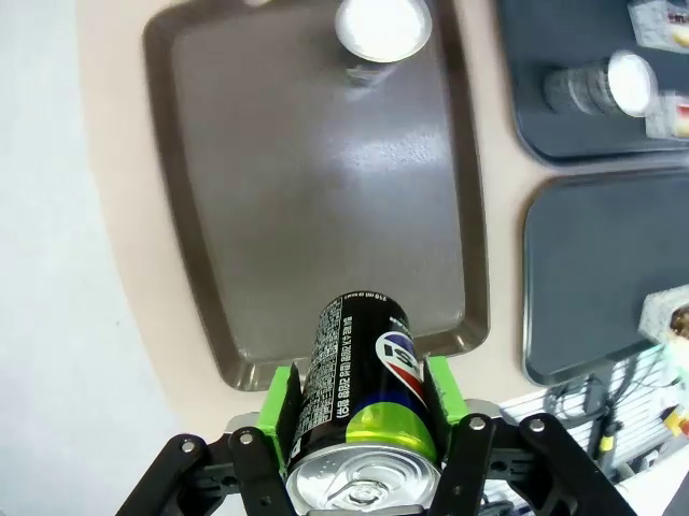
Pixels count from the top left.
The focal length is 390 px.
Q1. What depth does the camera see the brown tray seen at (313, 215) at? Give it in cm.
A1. I'd estimate 36.4 centimetres.

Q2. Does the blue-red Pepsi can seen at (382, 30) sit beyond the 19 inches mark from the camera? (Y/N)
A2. N.

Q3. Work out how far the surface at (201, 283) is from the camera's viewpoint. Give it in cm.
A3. It's about 36.8 centimetres away.

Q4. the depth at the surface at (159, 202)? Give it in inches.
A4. I'd say 13.9 inches.

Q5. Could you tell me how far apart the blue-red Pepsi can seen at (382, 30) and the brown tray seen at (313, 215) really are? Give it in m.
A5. That's roughly 0.190 metres.

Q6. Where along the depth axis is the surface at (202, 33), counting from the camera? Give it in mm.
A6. Roughly 302 millimetres from the viewpoint.

